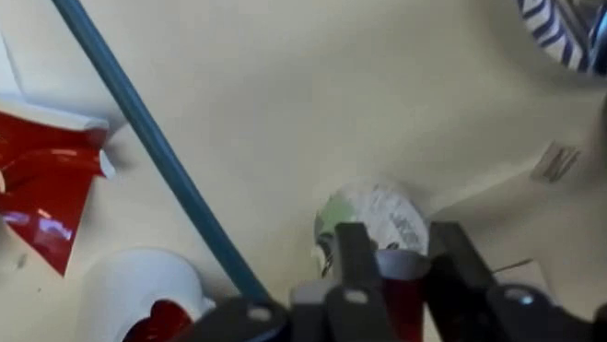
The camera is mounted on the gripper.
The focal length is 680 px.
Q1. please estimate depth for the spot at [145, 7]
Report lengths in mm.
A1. 310 mm.

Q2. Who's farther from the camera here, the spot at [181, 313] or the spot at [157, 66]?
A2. The spot at [181, 313].

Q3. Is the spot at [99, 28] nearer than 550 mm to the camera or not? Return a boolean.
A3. True

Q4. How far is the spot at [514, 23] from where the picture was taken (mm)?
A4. 350 mm.

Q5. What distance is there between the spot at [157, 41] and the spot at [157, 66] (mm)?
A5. 13 mm.

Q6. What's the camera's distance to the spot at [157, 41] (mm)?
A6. 321 mm.

